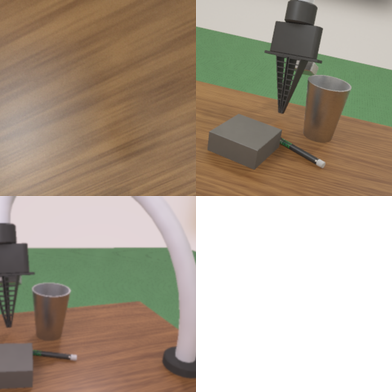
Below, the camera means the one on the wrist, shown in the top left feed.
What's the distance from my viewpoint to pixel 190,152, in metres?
roughly 0.118 m

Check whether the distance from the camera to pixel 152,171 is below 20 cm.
yes

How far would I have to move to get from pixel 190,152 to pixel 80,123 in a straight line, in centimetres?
roughly 4.6 cm

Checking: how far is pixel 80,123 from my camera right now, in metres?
roughly 0.102 m

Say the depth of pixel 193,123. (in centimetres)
roughly 10.9 cm

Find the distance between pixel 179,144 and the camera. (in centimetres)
roughly 11.5 cm

